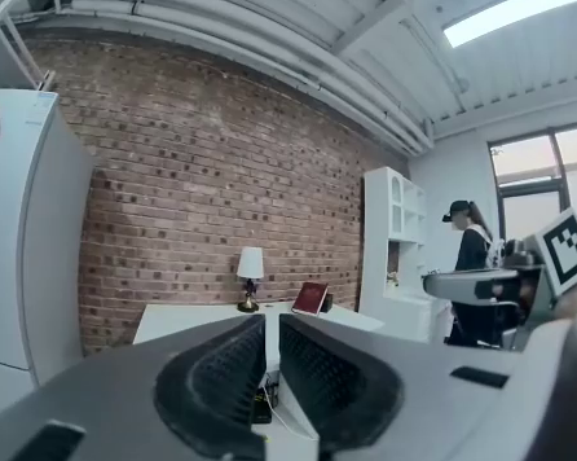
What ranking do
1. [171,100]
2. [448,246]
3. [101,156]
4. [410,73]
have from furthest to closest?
[448,246] → [410,73] → [171,100] → [101,156]

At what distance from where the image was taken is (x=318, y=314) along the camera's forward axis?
1.122 m

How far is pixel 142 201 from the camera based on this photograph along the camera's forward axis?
0.884 meters

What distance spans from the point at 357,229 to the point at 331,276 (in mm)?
532

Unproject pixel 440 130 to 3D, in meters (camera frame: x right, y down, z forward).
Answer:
(2.134, -1.338, 2.165)

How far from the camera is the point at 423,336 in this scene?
1.324 metres

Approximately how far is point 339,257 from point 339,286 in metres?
0.265

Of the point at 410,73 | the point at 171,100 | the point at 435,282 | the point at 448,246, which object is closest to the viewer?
the point at 435,282

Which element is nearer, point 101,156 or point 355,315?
point 101,156

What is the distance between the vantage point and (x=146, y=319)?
0.728 m

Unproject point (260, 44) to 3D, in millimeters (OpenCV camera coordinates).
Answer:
(-163, -1275, 1003)

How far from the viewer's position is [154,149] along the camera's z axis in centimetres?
90.8

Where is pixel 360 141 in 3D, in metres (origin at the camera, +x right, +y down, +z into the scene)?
(0.792, -0.948, 1.947)

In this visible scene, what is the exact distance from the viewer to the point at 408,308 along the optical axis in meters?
1.371

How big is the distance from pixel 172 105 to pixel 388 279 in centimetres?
225.7

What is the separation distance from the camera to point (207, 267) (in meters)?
1.084

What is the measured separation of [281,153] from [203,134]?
1.880 feet

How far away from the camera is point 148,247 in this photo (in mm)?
901

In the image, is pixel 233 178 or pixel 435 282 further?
pixel 233 178

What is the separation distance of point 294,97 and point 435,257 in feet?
8.216

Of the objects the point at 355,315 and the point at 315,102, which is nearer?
the point at 355,315

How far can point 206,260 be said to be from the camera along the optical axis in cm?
108.1

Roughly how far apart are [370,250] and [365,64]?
1796 millimetres
